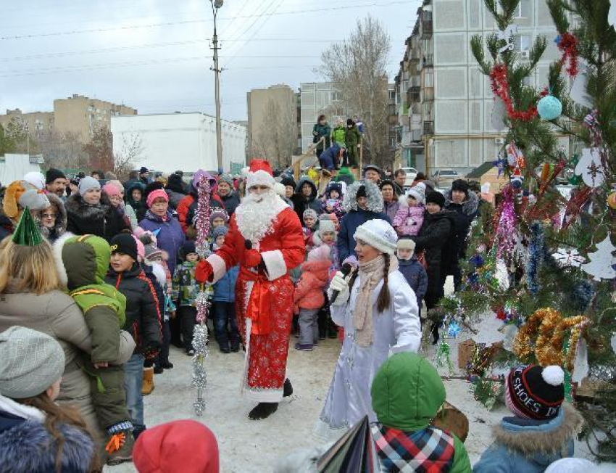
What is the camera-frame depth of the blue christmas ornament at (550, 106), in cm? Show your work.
Edges: (549, 94), (549, 120)
True size parallel to the image plane ≈ 14.6 cm
Size in pixels = 120 - 94 = 26 px
Focal length ≈ 610 px
Distance from the camera = focal length × true size / size in pixels = 610 × 14.6 / 26 = 342.5 cm
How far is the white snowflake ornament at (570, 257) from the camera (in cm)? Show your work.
Edges: (551, 256), (584, 257)
True size parallel to the image plane ≈ 18.6 cm
Size in pixels = √((584 - 551)² + (257 - 256)²) = 33 px
Distance from the camera = focal length × true size / size in pixels = 610 × 18.6 / 33 = 343.8 cm
